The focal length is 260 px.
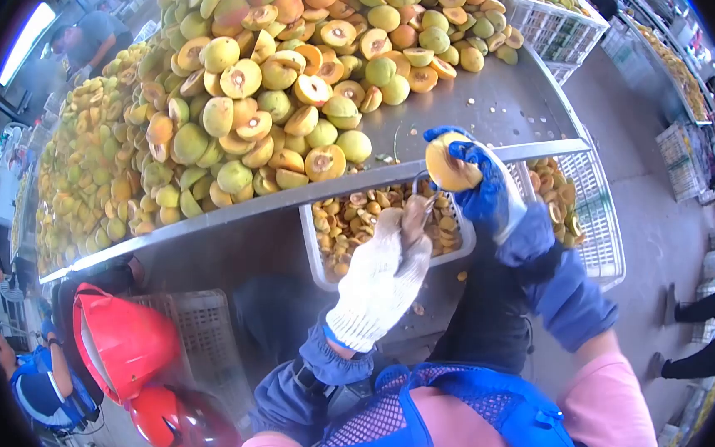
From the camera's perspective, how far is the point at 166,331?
20.00 inches

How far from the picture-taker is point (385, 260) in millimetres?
231

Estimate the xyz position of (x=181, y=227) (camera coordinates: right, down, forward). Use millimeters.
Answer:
(-323, 6, 391)

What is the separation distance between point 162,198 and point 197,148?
0.448 feet

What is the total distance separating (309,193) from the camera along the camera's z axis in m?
0.377

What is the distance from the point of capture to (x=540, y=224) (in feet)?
0.724

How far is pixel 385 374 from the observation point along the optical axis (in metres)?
0.352

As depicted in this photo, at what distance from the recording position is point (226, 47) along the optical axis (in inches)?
10.99

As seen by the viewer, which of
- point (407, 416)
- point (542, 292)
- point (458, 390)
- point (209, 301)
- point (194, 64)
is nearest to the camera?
point (407, 416)

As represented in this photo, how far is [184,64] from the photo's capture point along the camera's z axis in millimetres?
292

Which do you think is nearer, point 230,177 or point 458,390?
point 458,390

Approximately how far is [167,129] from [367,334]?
1.423ft

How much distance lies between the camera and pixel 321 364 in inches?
8.94

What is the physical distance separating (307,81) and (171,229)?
36.3 cm

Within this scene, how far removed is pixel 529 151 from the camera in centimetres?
36.1

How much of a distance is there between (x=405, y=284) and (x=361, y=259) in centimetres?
5.1

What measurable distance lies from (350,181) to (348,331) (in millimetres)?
218

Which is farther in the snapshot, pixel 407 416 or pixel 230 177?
pixel 230 177

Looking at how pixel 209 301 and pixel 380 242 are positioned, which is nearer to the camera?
pixel 380 242

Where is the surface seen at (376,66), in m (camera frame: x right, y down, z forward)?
(0.033, -0.278, 0.394)

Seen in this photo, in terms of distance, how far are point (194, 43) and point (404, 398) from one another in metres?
0.585

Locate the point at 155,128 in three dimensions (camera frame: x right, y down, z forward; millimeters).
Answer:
(-343, -159, 310)

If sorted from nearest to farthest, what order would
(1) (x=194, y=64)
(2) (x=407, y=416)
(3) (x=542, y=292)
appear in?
(2) (x=407, y=416)
(3) (x=542, y=292)
(1) (x=194, y=64)
